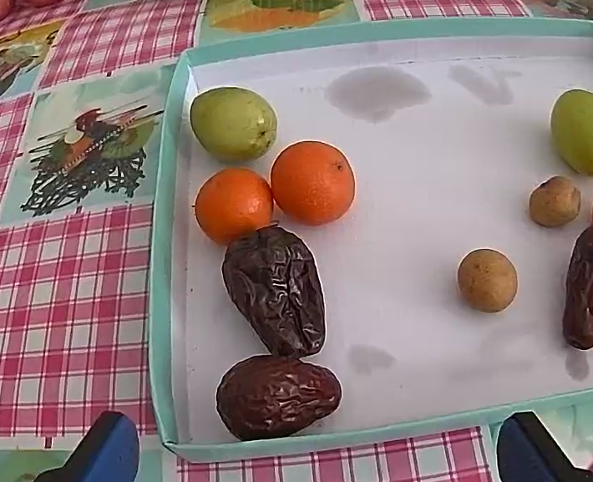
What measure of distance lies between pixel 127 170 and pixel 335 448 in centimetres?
19.0

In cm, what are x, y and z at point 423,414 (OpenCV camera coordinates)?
(4.9, 6.7, 18.7)

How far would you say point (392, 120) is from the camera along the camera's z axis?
10.80 inches

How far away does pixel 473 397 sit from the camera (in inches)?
7.42

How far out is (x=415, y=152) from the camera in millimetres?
260

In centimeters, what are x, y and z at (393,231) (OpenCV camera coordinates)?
(4.5, -0.4, 23.4)

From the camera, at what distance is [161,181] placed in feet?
0.762

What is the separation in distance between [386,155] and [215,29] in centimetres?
16.8

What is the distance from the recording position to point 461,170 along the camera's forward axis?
0.251 metres

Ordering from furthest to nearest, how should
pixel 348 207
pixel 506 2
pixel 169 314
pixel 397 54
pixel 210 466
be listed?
pixel 506 2 > pixel 397 54 > pixel 348 207 > pixel 169 314 > pixel 210 466

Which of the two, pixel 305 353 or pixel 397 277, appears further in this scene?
pixel 397 277

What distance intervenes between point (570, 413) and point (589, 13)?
12.50 inches

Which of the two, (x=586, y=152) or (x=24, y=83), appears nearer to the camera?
(x=586, y=152)

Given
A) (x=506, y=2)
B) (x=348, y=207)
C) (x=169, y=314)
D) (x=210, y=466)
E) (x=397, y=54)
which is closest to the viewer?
(x=210, y=466)

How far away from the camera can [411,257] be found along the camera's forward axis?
22.5 cm

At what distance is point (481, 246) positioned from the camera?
225mm

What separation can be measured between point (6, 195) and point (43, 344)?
11.4 centimetres

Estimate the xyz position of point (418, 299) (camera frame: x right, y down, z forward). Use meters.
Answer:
(0.052, 0.025, 0.213)

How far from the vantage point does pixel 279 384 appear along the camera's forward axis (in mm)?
168

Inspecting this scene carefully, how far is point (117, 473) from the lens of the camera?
94mm

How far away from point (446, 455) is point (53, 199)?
0.244 meters

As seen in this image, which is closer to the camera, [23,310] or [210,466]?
[210,466]

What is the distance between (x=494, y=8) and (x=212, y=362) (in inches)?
12.30
